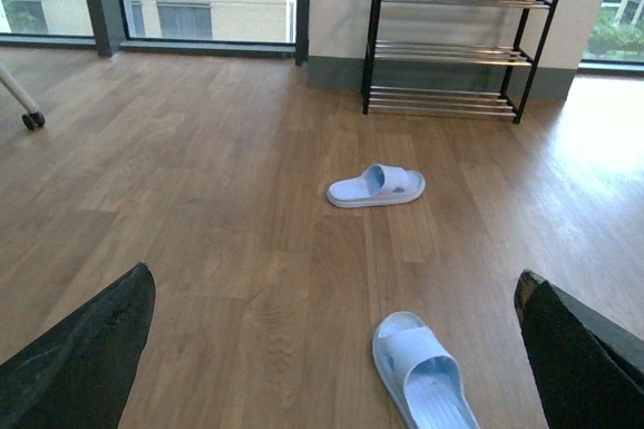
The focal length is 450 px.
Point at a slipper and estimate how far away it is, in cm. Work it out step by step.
Pixel: (419, 372)
Endpoints: (395, 404), (459, 370)
Apparent span = sqrt((459 - 395)**2 + (404 - 370)**2) = 72 px
Actual span ~ 9.8 cm
Distance from the camera = focal length * actual span / apparent span = 450 * 9.8 / 72 = 61.2 cm
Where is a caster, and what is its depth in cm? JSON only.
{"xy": [32, 122], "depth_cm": 125.1}
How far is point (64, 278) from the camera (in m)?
0.776
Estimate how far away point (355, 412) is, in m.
0.588
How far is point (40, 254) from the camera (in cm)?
82.3
